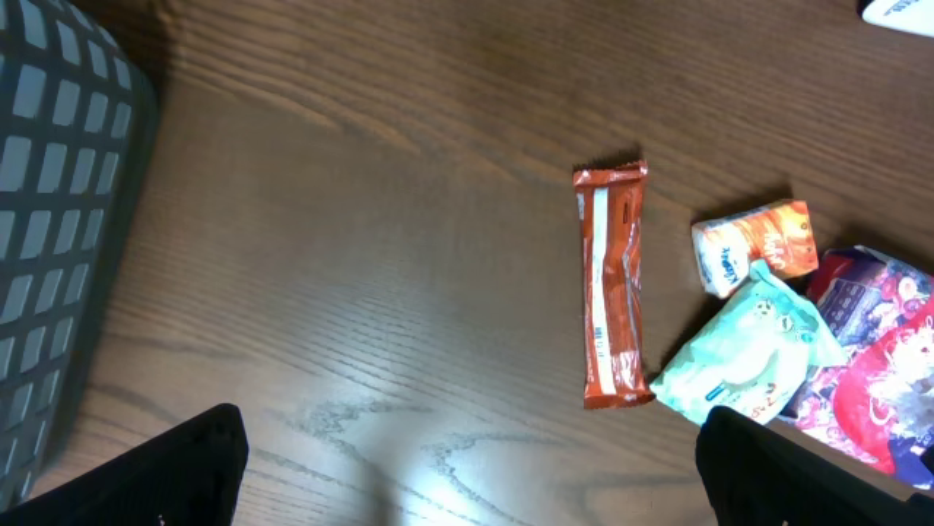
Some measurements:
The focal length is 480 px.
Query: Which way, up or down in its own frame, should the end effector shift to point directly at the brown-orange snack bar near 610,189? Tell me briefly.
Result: Move the gripper down.
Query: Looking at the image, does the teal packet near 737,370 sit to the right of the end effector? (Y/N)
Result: Y.
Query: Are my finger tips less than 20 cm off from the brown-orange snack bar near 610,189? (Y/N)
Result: N.
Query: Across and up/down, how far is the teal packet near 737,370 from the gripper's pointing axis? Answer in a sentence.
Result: The gripper should go 18.6 cm to the right and 13.7 cm down.
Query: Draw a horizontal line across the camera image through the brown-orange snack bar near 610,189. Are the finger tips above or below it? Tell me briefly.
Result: In the camera image, the finger tips are below the brown-orange snack bar near 610,189.
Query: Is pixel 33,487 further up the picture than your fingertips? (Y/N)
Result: N.
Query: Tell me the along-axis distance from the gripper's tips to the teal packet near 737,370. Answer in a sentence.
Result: In the gripper's forward direction, the gap from the tips to the teal packet near 737,370 measures 19.0 cm.
